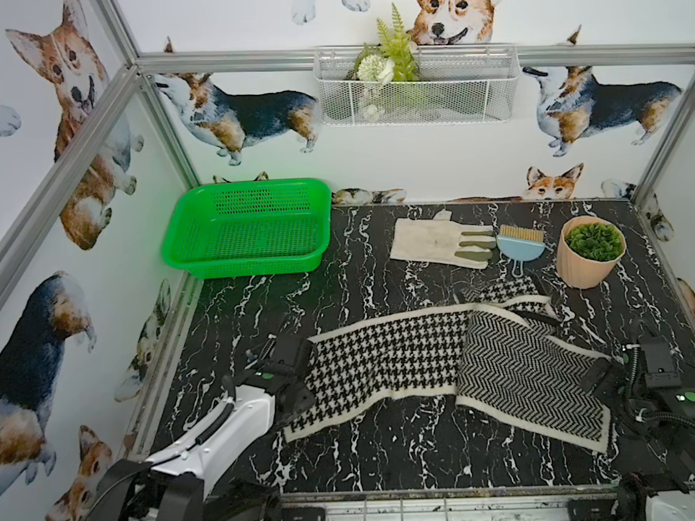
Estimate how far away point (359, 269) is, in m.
1.111
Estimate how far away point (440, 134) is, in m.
1.119
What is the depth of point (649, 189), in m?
1.226
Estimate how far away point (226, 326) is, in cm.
101.4
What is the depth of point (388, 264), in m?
1.119
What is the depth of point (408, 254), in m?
1.135
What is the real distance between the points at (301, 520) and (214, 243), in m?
0.685
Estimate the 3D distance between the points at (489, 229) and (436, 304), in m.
0.263
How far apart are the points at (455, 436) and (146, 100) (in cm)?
94.2
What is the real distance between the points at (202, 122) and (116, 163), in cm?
23.9
